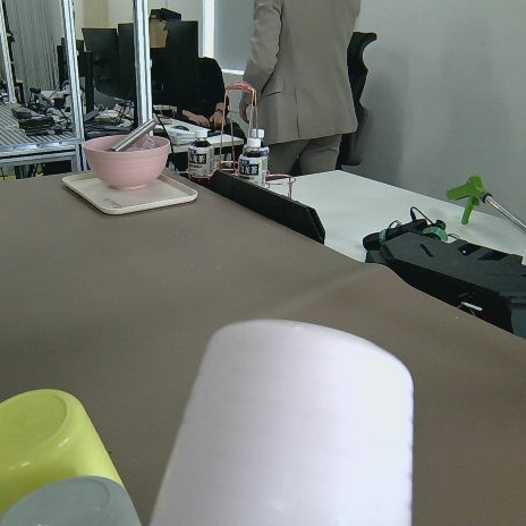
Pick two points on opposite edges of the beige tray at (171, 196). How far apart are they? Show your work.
Real size ≈ 27.5 cm
Opposite edges: (73, 192), (197, 198)
Size in pixels = √((197 − 73)² + (198 − 192)²) = 124 px
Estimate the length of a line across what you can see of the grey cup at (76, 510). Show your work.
Real size ≈ 5.1 cm
Opposite edges: (8, 510), (135, 510)
Size in pixels = 135 − 8 = 127 px
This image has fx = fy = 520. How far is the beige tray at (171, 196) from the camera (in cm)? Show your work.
Depth = focal length × real size / size in pixels = 520 × 27.5 / 124 = 115.3 cm
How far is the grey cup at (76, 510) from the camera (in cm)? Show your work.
Depth = focal length × real size / size in pixels = 520 × 5.1 / 127 = 20.9 cm
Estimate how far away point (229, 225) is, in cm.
98.2
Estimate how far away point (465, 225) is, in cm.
127.9
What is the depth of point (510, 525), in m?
0.39
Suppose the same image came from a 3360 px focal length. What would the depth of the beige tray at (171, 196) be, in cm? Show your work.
Depth = focal length × real size / size in pixels = 3360 × 27.5 / 124 = 745.2 cm
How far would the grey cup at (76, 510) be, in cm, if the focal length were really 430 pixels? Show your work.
Depth = focal length × real size / size in pixels = 430 × 5.1 / 127 = 17.3 cm
